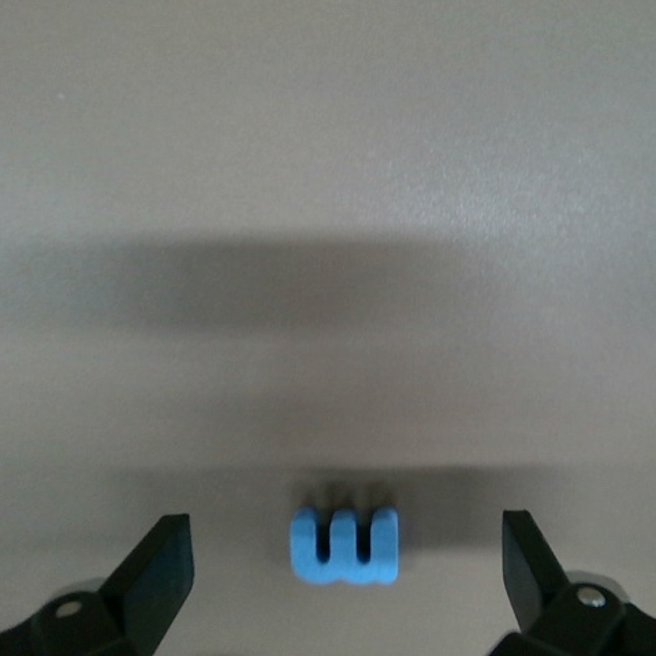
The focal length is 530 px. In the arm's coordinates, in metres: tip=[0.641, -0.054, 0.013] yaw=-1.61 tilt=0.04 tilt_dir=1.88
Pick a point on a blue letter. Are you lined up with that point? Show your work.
Blue letter: at (340, 545)
Where the gripper would land: (351, 496)
Offset right in the image ≈ -0.003 m
Offset up in the image ≈ -0.013 m
Image right, in the arm's axes = (cos(yaw), sin(yaw)) = (cos(-1.61), sin(-1.61)) = (-0.039, -0.999)
Image up, in the arm's axes = (-sin(yaw), cos(yaw)) = (0.999, -0.039)
Move = offset right · image right + offset up · image up = -0.003 · (-0.039, -0.999) + (-0.013) · (0.999, -0.039) = (-0.013, 0.004) m
Goal = tip + move = (0.641, -0.054) + (-0.013, 0.004) = (0.628, -0.050) m
Distance to move = √((-0.013)² + 0.004²) = 0.014 m
Lined up (within 0.02 m)? 0.014 < 0.02, so yes
